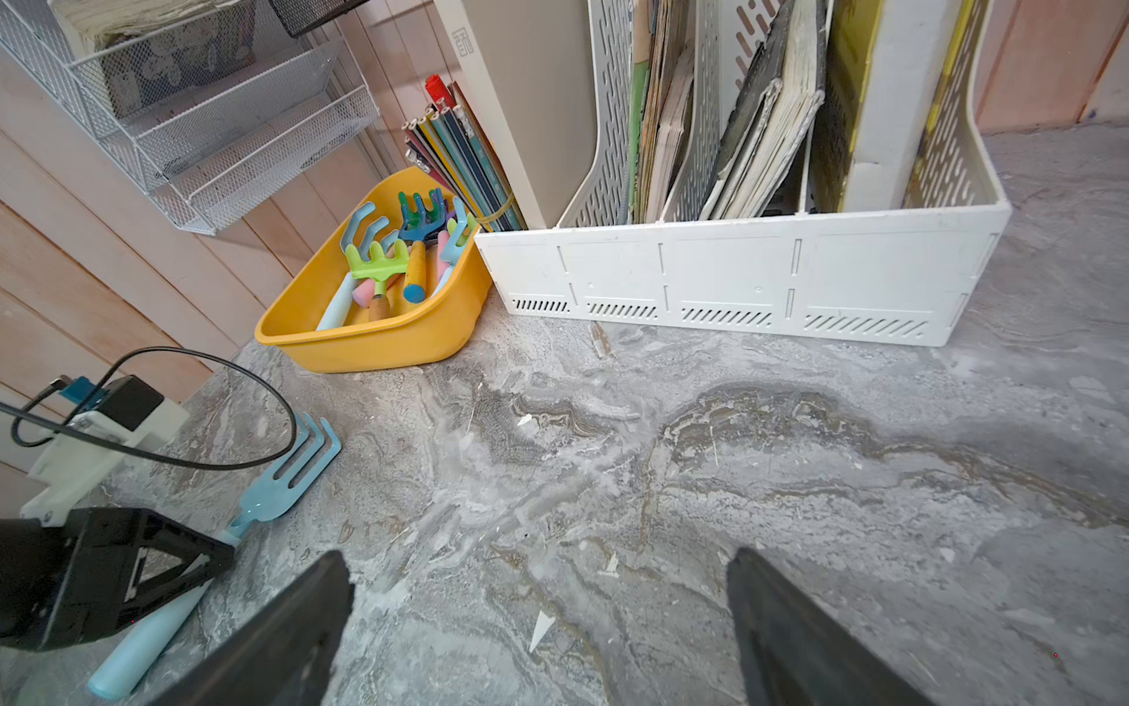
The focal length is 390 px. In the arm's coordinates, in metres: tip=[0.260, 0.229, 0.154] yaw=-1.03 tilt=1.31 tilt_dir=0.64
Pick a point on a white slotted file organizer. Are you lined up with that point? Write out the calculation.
White slotted file organizer: pixel (876, 275)
Going straight down, the gripper lands at: (647, 691)
Offset right in the picture ≈ 0.176 m
Offset up in the picture ≈ 0.165 m
Picture right, in the arm's axes = (cos(yaw), sin(yaw)) = (cos(-1.03), sin(-1.03)) = (0.515, -0.857)
Picture up, in the arm's axes = (-sin(yaw), cos(yaw)) = (0.857, 0.515)
Move = offset right × picture right + offset up × picture up = 0.176 × (0.515, -0.857) + 0.165 × (0.857, 0.515) = (0.232, -0.066) m
New position = tip + move = (0.260, 0.229) + (0.232, -0.066) = (0.492, 0.163) m
Length of the move = √(0.232² + (-0.066)²) = 0.241 m
Lined up (within 0.02 m)? 0.241 ≥ 0.02, so no
